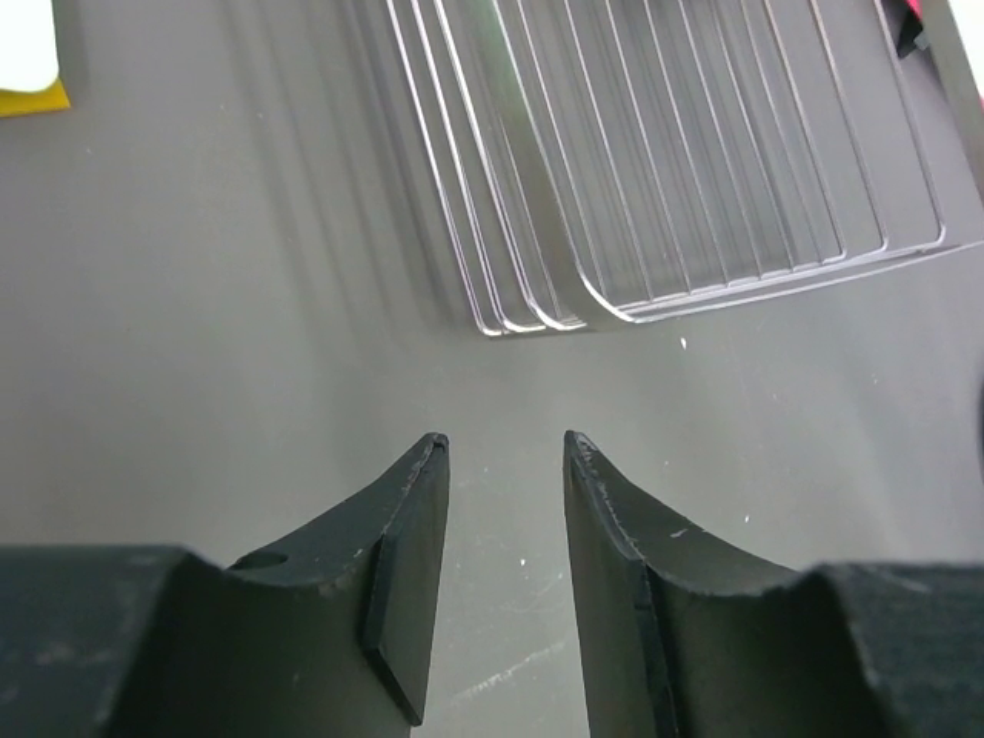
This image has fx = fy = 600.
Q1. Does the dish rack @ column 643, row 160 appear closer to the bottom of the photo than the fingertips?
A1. No

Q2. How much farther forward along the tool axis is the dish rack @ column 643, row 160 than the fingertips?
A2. 239 mm

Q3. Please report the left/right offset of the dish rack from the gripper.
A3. Right 81 mm

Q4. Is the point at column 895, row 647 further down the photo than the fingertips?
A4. Yes

